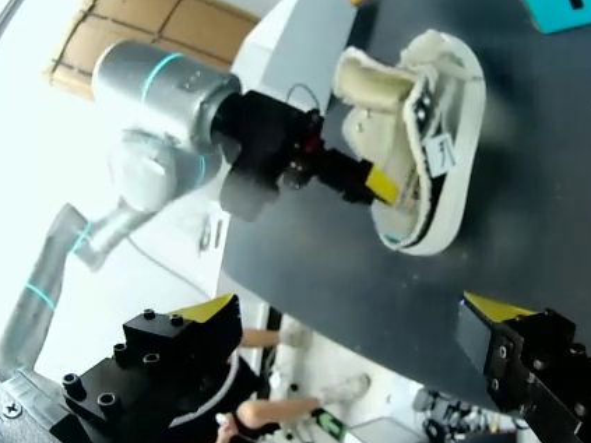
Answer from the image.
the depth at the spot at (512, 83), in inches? 8.6
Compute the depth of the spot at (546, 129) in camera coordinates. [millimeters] 184
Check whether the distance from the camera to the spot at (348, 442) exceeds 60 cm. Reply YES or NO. YES
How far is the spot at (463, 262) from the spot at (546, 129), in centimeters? 15.1
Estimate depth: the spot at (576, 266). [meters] 0.149
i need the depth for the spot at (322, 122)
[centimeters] 25.2
